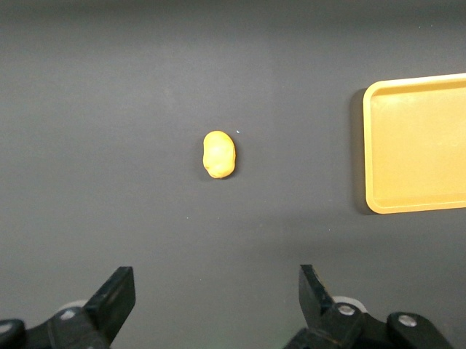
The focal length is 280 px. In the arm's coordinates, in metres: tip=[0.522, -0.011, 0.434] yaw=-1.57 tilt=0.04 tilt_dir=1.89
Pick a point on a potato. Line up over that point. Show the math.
Potato: pixel (219, 145)
Where the gripper would land: (239, 185)
Gap right in the image ≈ -0.035 m
Gap up in the image ≈ 0.085 m
Image right, in the arm's axes = (cos(yaw), sin(yaw)) = (cos(-1.57), sin(-1.57)) = (0.001, -1.000)
Image up, in the arm's axes = (-sin(yaw), cos(yaw)) = (1.000, 0.001)
Move = gap right · image right + gap up · image up = -0.035 · (0.001, -1.000) + 0.085 · (1.000, 0.001) = (0.085, 0.035) m
Target = tip + move = (0.522, -0.011) + (0.085, 0.035) = (0.607, 0.024) m
Distance to move = √(0.085² + 0.035²) = 0.092 m
Lined up before moving (within 0.02 m)? 0.092 ≥ 0.02, so no
